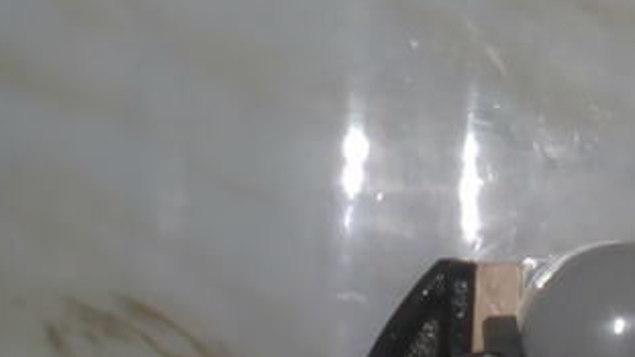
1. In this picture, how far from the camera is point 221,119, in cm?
32.9
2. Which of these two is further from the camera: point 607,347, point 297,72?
point 297,72
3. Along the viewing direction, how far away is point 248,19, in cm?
33.3
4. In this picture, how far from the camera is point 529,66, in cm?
31.6
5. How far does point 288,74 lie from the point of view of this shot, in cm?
32.8
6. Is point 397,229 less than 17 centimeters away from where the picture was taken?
no
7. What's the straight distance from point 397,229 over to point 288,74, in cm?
6.7
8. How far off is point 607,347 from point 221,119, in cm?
17.6
